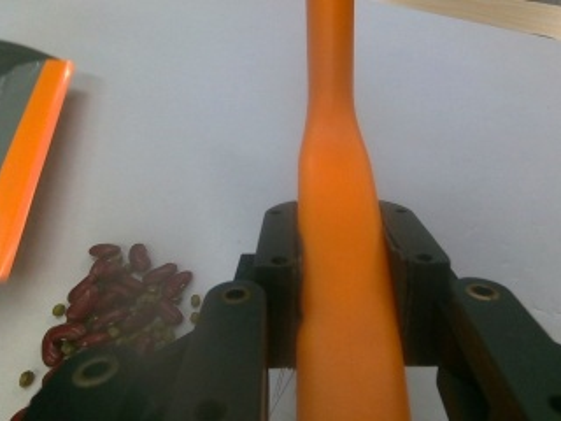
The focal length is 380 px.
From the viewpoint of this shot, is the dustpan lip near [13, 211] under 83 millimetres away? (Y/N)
N
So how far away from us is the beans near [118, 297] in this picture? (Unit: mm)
171
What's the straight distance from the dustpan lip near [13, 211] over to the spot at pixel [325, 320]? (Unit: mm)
176
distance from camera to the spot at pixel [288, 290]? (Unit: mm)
76
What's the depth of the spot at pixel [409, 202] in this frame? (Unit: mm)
191
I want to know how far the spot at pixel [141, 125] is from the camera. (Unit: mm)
252
